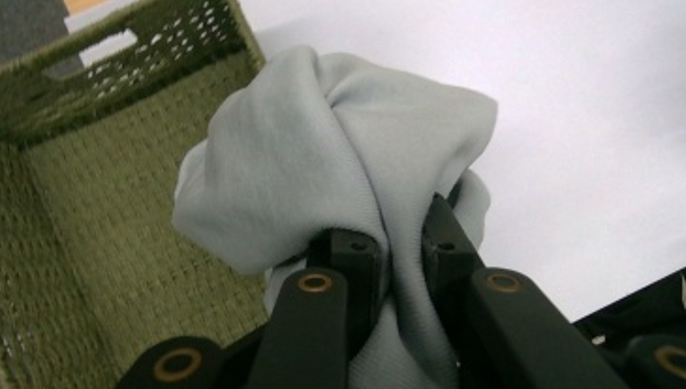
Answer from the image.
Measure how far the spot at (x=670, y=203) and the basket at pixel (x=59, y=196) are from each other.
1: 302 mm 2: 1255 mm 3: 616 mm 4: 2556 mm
3
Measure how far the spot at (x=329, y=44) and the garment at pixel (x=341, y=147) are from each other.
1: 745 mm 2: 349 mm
2
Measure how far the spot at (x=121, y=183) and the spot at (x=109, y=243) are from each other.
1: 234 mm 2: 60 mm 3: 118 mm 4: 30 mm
2
